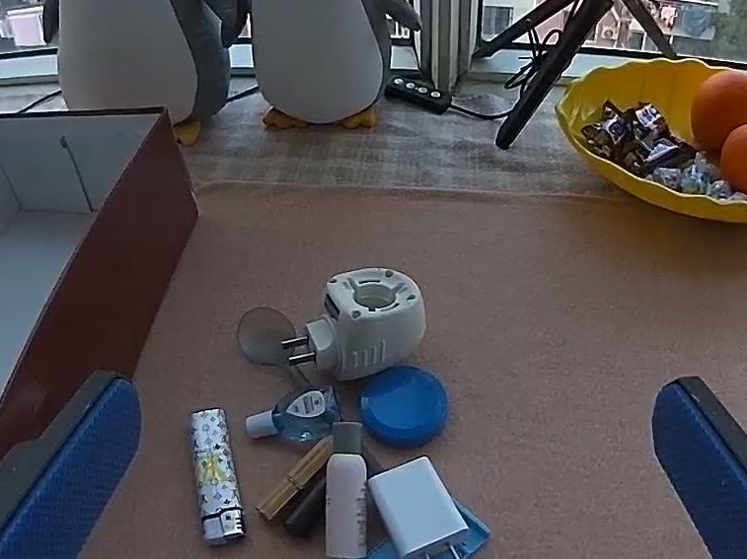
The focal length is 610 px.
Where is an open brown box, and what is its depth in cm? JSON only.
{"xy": [94, 295], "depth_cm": 31.5}
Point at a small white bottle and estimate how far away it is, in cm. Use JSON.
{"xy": [347, 492], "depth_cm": 27.9}
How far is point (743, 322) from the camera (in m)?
0.376
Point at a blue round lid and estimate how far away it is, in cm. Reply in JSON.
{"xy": [407, 404], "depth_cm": 33.3}
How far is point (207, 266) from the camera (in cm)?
43.3
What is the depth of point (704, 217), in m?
0.421
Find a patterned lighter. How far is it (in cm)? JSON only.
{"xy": [214, 473], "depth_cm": 30.1}
